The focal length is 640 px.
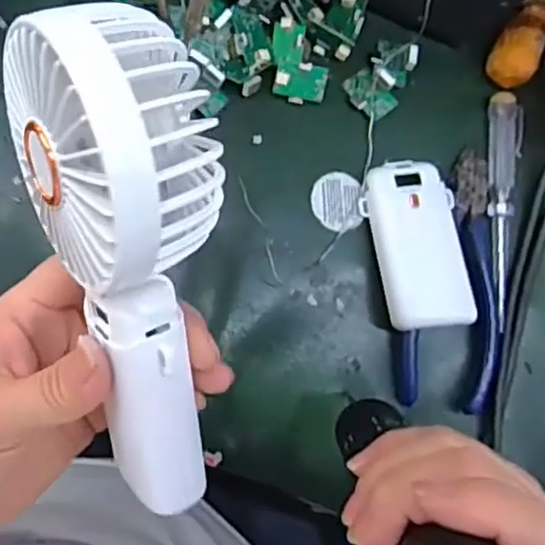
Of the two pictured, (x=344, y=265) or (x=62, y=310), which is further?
(x=344, y=265)

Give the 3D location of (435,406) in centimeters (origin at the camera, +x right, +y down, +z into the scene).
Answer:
(8.7, 7.2, 41.3)

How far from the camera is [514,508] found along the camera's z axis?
219 mm

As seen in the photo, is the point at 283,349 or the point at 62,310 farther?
the point at 283,349

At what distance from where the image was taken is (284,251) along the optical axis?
385mm

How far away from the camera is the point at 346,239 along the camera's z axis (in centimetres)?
39.7

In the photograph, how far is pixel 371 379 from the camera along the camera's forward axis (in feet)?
1.307

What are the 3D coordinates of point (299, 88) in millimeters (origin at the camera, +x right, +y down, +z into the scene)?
(15, -112, 387)

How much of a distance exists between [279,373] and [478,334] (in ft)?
0.383

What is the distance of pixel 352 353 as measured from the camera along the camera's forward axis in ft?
1.298

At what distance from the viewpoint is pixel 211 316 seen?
0.383 m

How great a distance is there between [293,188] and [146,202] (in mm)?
230

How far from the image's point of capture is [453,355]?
416mm

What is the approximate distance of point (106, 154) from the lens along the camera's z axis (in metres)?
0.157

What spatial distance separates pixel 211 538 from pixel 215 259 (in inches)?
6.84

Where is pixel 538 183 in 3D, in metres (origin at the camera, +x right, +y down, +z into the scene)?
(0.153, -0.058, 0.423)

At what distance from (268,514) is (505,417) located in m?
0.169

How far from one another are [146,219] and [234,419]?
224 mm

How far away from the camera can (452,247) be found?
1.298 feet
